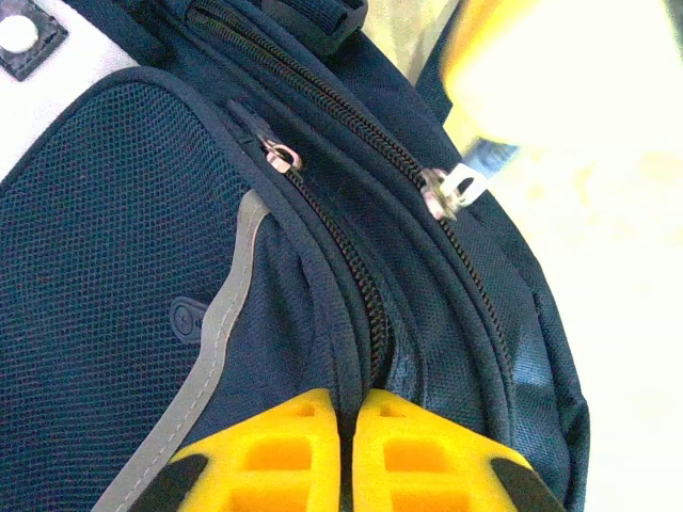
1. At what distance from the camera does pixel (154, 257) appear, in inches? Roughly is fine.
5 in
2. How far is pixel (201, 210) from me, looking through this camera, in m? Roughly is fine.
0.12 m
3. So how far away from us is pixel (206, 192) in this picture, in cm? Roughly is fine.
12 cm
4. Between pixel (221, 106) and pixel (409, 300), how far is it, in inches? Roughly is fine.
3 in
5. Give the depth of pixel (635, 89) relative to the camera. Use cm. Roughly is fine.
6 cm
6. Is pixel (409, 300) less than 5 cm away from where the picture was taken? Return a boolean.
false
